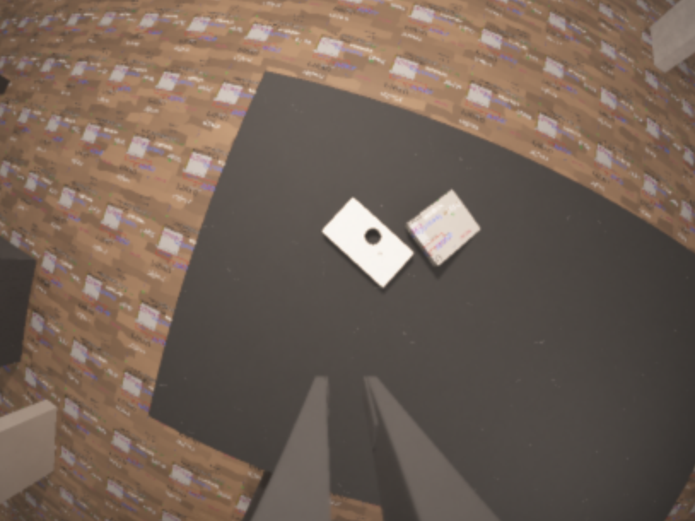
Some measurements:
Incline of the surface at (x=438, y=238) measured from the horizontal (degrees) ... 16
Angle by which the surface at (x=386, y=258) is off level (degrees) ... 1
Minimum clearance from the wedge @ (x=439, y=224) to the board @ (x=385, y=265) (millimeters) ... 13
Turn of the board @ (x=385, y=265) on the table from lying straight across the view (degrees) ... 43
